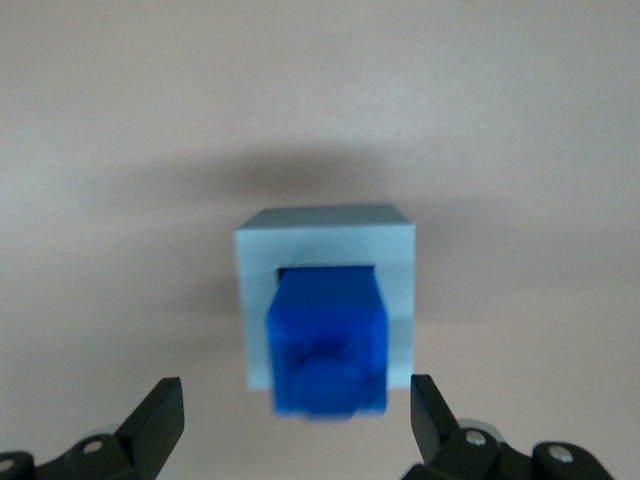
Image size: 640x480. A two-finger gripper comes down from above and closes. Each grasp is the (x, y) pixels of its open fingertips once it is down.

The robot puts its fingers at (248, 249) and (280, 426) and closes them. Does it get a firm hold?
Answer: Yes

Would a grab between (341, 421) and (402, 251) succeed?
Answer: Yes

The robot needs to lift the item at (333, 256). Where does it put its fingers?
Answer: [[235, 304], [422, 345]]

